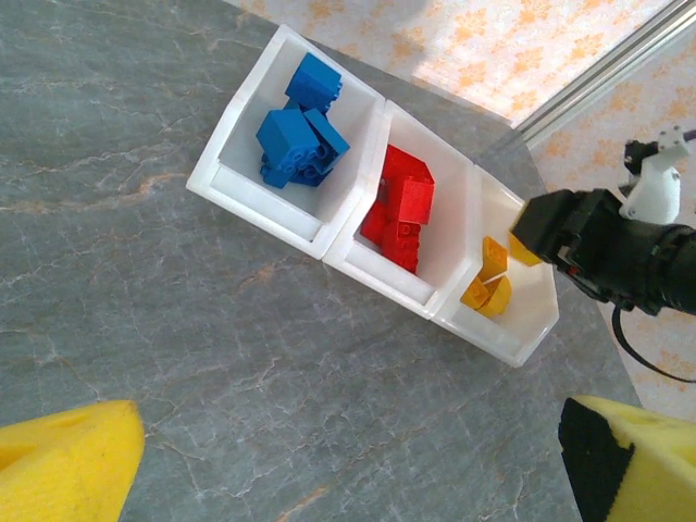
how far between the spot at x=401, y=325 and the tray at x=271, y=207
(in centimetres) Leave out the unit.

17.1

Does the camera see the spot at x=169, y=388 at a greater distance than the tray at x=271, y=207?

Nope

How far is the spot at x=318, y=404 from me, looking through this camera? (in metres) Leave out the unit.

0.327

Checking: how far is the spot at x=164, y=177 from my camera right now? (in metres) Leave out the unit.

0.341

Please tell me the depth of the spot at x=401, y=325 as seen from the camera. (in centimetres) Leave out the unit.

41.1

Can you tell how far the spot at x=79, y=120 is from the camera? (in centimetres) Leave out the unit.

32.3

